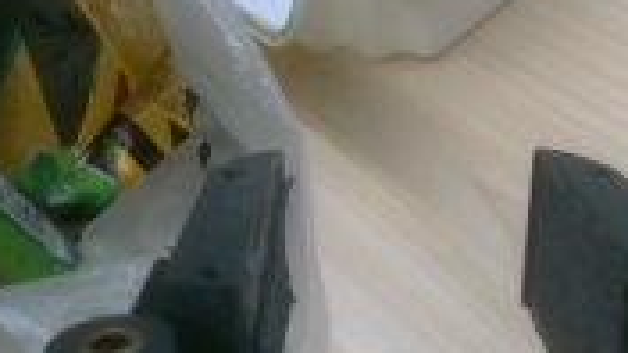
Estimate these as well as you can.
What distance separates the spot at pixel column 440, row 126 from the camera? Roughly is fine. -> 26 cm
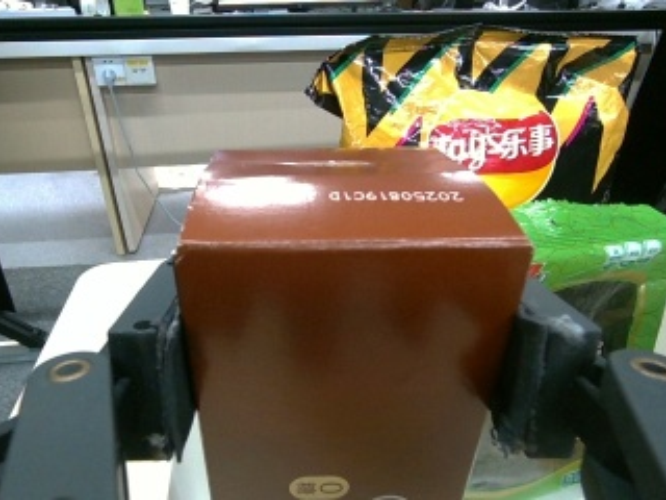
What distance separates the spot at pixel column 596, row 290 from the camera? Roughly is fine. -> 19 cm
